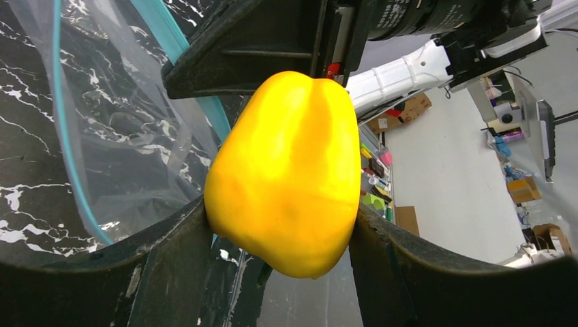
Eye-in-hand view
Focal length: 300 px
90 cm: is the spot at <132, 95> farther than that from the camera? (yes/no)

no

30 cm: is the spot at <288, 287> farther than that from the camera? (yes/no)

yes

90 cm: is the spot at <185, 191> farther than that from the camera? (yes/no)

no

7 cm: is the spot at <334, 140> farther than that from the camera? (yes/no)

yes

